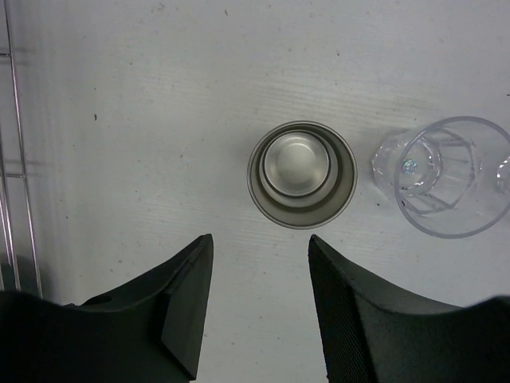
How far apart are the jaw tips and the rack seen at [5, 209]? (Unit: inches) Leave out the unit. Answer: 12.8
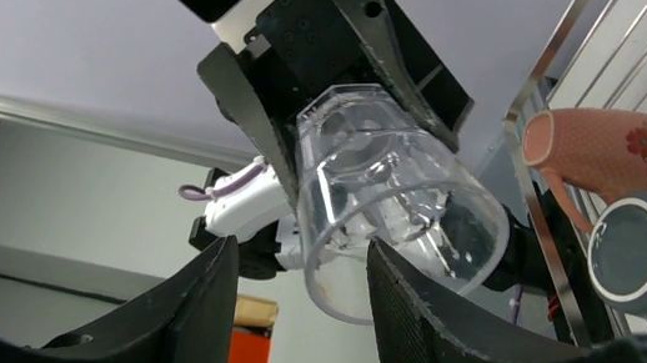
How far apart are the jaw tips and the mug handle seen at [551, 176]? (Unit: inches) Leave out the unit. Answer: 14.0
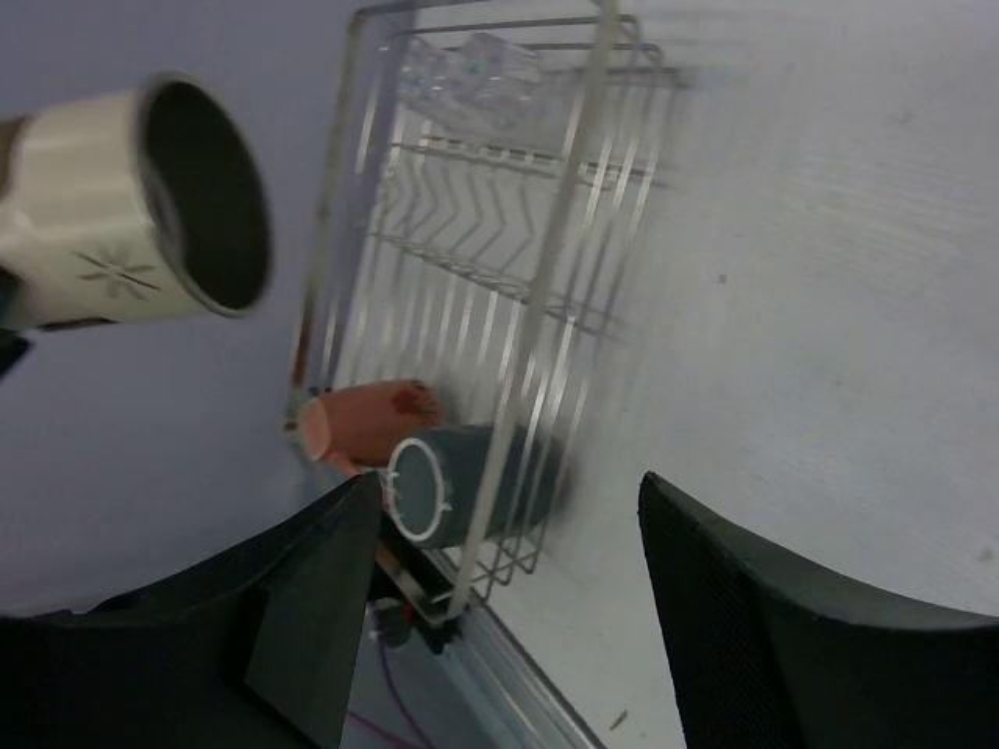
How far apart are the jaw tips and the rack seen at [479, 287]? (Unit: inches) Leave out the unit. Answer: 16.5
